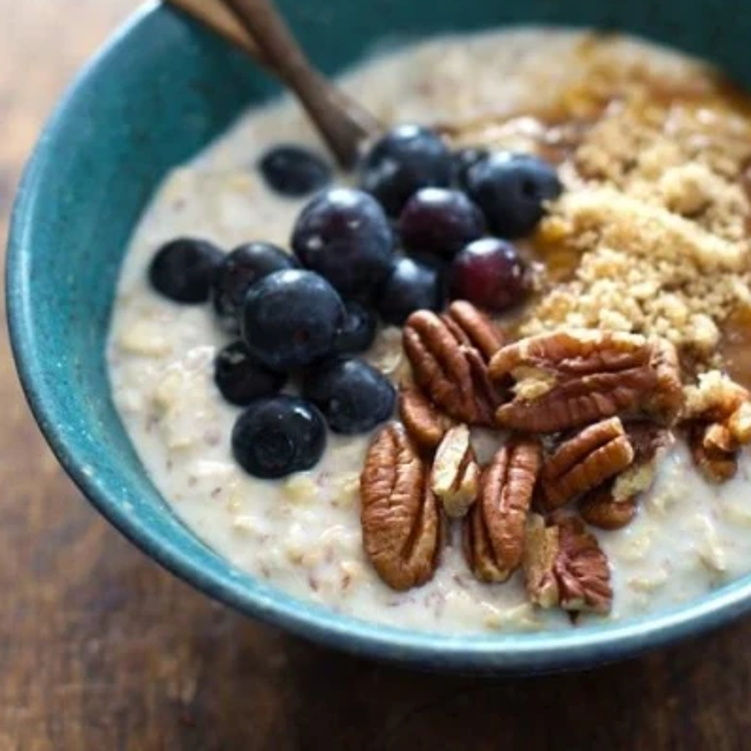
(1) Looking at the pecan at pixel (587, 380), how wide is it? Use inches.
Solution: 0.6 inches
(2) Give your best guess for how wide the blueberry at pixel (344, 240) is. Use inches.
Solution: 0.7 inches
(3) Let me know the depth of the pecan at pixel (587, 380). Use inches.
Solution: 12.9 inches
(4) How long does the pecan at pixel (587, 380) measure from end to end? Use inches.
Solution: 1.2 inches
